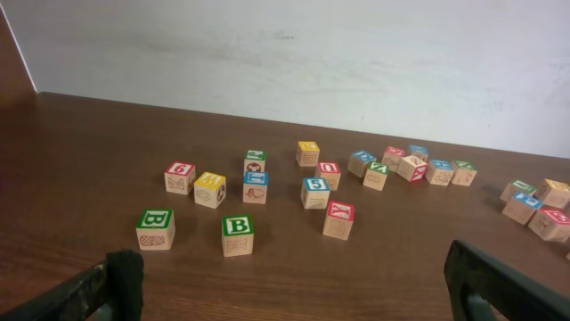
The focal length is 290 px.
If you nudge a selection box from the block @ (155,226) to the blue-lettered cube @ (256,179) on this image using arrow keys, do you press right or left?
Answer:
right
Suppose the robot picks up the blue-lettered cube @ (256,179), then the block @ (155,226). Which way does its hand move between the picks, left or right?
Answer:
left
